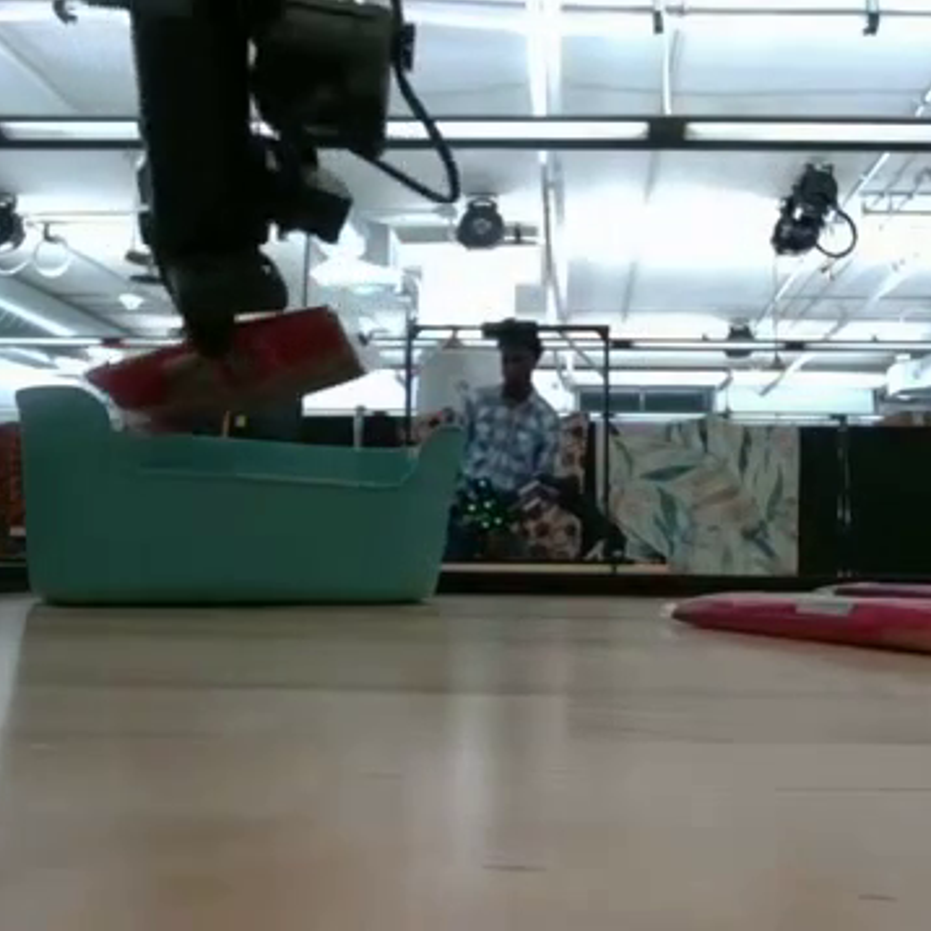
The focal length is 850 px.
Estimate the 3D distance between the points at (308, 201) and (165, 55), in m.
0.102
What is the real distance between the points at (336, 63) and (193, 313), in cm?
14.8
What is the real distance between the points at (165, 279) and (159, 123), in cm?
8.4
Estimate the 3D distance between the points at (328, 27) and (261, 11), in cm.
4.4
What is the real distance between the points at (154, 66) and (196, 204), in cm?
7.0
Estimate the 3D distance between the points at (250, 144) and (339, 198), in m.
0.058
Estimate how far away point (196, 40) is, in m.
0.422
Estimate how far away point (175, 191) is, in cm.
46.3
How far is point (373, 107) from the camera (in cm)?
45.1
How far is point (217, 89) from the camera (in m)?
0.439
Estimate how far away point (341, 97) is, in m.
0.445
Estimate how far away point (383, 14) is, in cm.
46.3
